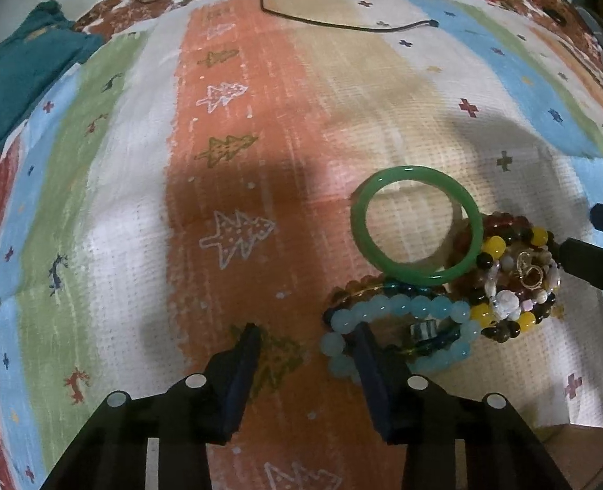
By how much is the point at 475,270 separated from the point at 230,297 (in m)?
0.127

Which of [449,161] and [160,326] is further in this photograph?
[449,161]

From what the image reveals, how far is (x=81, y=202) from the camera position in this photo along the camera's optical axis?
0.160m

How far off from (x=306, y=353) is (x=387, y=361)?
1.84 inches

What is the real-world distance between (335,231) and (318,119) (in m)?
0.084

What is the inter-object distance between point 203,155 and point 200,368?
129 millimetres

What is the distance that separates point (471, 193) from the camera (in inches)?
5.81

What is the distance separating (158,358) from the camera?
0.393ft

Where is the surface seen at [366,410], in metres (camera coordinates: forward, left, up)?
(0.109, -0.030, -0.077)

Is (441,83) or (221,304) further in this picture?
(441,83)

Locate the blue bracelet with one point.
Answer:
(395, 304)

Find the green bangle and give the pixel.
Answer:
[418, 224]

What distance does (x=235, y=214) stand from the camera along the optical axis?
0.492ft

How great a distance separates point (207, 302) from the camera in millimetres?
131

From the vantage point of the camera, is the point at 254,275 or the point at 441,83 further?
the point at 441,83

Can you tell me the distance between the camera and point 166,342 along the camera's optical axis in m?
0.123

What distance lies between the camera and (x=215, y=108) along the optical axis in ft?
0.603

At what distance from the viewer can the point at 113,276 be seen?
13.8 cm

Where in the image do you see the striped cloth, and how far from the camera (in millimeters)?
(257, 157), 161 millimeters

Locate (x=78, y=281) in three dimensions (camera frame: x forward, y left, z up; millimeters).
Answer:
(138, 149, -21)
